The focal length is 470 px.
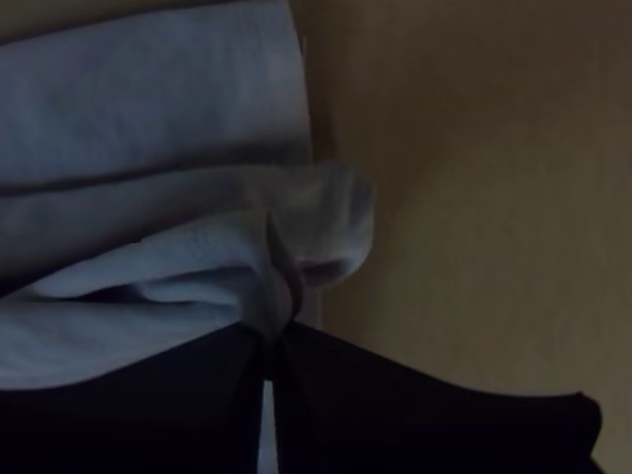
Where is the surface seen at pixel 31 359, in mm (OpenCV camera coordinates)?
(-89, 41, 125)

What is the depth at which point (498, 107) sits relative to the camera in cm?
18.6

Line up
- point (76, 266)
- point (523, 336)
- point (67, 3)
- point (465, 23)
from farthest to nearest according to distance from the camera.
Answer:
point (523, 336), point (465, 23), point (67, 3), point (76, 266)

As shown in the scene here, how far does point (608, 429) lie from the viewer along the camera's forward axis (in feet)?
0.730

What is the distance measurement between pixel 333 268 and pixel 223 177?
1.67 inches

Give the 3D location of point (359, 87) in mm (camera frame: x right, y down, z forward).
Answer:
(17, -57, 173)

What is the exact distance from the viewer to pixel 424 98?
0.179 m

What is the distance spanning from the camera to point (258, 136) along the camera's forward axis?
0.461 ft

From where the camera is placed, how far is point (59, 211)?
131 mm

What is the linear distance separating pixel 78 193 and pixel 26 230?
0.022 meters

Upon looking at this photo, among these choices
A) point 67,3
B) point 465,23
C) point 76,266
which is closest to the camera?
point 76,266

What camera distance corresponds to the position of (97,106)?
130mm

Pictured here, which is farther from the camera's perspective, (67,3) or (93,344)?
(67,3)

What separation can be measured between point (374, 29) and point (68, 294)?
0.483 ft

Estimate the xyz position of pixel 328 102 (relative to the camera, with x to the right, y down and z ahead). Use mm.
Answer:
(5, -51, 171)

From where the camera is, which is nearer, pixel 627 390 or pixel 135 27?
pixel 135 27

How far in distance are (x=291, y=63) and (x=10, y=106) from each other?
9.5 cm

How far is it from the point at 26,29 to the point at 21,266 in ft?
0.311

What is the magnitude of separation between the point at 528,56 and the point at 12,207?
0.217 meters

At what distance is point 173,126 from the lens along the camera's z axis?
135 mm

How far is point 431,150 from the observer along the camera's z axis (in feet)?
0.595

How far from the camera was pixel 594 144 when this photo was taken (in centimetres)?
19.9

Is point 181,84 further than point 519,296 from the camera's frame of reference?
No
